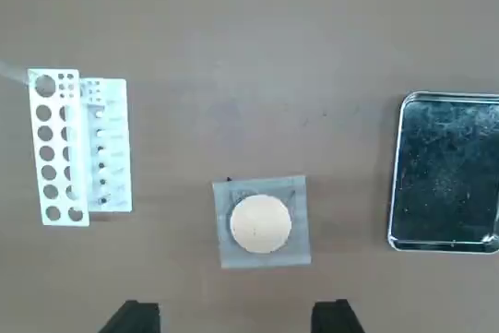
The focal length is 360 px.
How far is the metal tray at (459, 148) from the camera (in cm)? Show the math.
Real size ≈ 26.3 cm
Opposite edges: (451, 251), (466, 94)
Size in the image = √((466 - 451)² + (251 - 94)²) = 158 px
Distance from the camera = focal length · real size / size in the image = 360 · 26.3 / 158 = 59.9 cm
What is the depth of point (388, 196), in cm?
60.5
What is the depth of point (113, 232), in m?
0.624
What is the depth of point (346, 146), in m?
0.590
